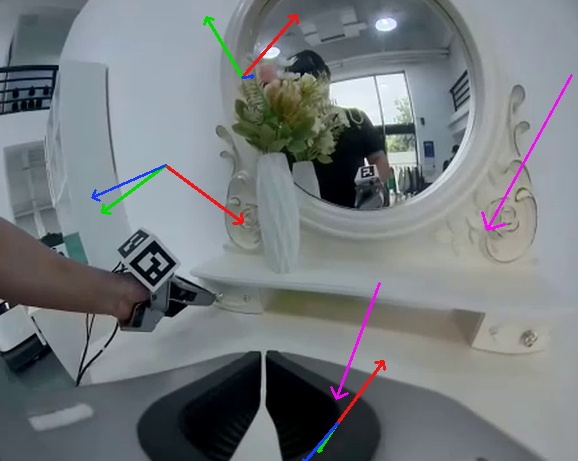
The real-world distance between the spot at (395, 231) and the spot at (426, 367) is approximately 22.2 centimetres.
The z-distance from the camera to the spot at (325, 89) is 29.4 centimetres.
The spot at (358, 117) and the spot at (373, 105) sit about 3.5 centimetres from each other.
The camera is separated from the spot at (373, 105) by 33.9 centimetres.
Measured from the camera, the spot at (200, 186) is 53.8 centimetres away.
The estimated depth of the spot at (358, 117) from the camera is 35.5 centimetres.
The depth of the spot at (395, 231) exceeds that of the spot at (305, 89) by 5.3 centimetres.
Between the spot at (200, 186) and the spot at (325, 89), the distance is 41.4 centimetres.
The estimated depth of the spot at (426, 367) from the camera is 20.8 centimetres.
